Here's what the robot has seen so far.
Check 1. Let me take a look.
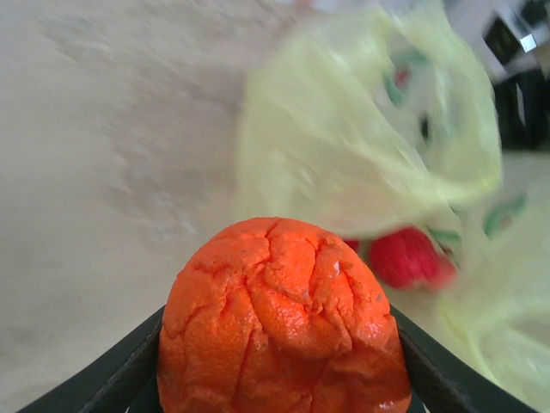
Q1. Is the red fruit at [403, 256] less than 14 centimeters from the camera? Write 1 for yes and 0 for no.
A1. 0

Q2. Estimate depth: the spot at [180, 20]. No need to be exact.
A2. Close to 45 centimeters.

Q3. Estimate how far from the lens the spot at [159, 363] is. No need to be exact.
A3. Around 7 centimeters.

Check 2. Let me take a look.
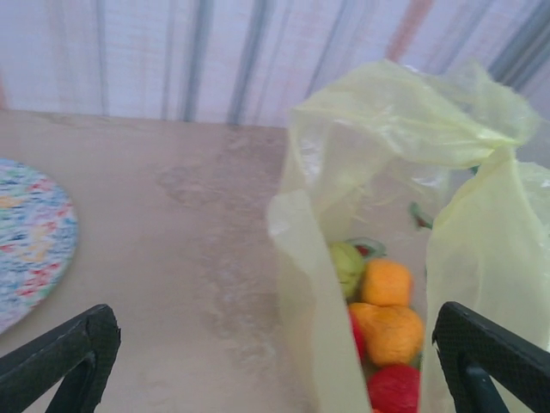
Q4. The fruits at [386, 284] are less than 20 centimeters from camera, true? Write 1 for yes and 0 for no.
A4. 0

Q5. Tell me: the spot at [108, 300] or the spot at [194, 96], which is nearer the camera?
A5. That would be the spot at [108, 300].

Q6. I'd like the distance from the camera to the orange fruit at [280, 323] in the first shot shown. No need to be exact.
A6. I'd say 7 centimeters.

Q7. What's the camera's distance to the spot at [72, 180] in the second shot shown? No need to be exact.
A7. Its depth is about 42 centimeters.

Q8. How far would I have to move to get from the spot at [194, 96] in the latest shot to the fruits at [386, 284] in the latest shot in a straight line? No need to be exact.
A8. roughly 41 centimeters

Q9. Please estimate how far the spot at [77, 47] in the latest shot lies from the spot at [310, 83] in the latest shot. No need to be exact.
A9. About 36 centimeters.

